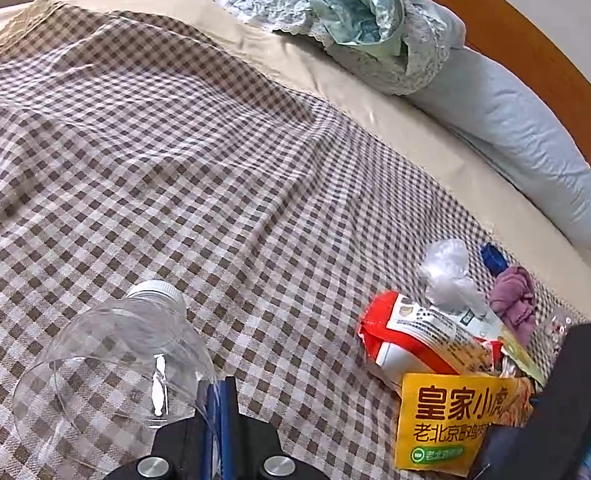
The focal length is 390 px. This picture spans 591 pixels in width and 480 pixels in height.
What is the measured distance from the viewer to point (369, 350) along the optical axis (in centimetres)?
22.0

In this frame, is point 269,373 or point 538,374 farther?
point 538,374

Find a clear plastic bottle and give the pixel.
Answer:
(119, 369)

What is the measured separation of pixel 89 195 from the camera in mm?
217

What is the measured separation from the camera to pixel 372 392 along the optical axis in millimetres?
224

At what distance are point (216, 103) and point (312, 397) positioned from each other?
0.306 metres

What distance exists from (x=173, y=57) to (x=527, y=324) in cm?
50.7

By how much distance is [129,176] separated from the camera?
24.1 centimetres

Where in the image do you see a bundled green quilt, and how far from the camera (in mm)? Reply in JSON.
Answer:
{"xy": [350, 7], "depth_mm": 788}

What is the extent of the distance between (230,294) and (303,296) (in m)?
0.051

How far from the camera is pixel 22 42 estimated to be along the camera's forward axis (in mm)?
310

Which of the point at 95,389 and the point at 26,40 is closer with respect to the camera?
the point at 95,389

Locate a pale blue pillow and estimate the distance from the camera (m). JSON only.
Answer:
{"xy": [525, 138], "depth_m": 0.956}

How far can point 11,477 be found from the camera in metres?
0.095

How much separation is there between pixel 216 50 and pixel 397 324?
0.363 metres

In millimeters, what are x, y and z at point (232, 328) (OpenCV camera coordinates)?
(-33, 47, 199)

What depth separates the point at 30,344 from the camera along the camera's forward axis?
0.450 feet

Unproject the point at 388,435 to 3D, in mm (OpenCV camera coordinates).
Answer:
(62, 115, 209)

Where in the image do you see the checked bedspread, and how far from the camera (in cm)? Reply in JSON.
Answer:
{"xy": [31, 176], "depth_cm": 20.2}

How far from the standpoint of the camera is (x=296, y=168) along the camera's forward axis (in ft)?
1.182

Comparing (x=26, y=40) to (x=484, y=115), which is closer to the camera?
(x=26, y=40)
